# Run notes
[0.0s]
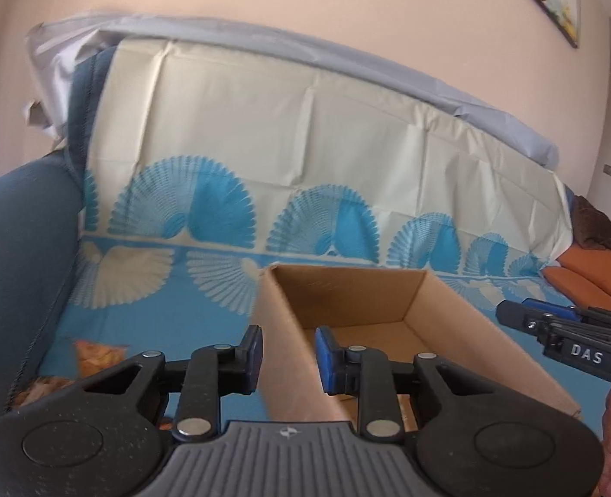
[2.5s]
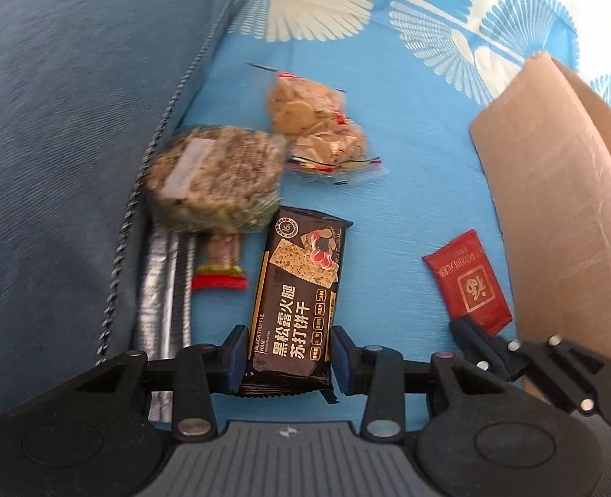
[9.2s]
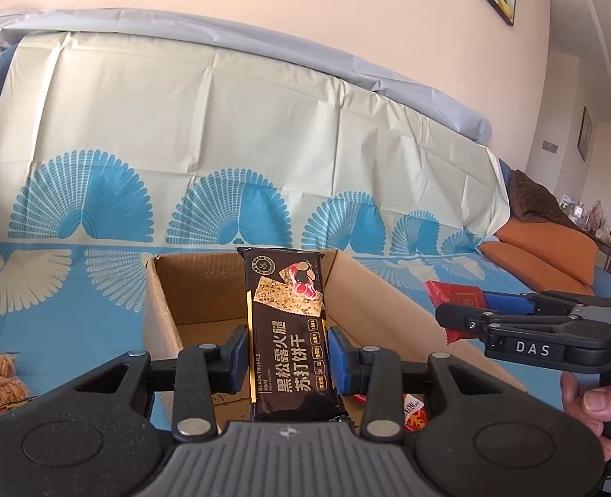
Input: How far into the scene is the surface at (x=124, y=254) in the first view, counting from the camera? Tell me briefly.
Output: Roughly 49.5 cm from the viewpoint.
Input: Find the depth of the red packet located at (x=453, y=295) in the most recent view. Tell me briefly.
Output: Somewhere near 23.6 cm.
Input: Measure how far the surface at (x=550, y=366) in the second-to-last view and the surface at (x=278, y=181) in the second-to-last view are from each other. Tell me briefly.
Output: Estimated: 19.3 cm.
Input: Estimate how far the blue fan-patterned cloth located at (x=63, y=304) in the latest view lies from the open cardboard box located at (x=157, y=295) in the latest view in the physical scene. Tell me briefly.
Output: Close to 24.3 cm.
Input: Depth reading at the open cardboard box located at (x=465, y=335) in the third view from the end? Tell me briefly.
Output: The depth is 42.0 cm.
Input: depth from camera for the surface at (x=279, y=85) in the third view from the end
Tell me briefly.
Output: Depth: 57.5 cm.
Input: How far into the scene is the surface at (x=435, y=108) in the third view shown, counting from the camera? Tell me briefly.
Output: It's roughly 95.0 cm from the lens.
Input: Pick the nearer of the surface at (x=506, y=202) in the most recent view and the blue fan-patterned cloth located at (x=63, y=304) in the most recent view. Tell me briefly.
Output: The blue fan-patterned cloth located at (x=63, y=304) in the most recent view.
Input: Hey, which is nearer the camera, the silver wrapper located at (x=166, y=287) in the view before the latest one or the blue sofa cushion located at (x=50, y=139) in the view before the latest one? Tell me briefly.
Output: The closer one is the blue sofa cushion.
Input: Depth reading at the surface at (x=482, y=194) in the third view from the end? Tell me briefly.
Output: I'd estimate 84.3 cm.
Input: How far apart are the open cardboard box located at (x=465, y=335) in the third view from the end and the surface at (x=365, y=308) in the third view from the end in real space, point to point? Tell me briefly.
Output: It's about 16.0 cm.
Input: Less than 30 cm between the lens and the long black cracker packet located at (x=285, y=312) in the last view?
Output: Yes
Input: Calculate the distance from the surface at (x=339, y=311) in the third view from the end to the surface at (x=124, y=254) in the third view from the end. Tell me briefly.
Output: Roughly 37.3 cm in a straight line.
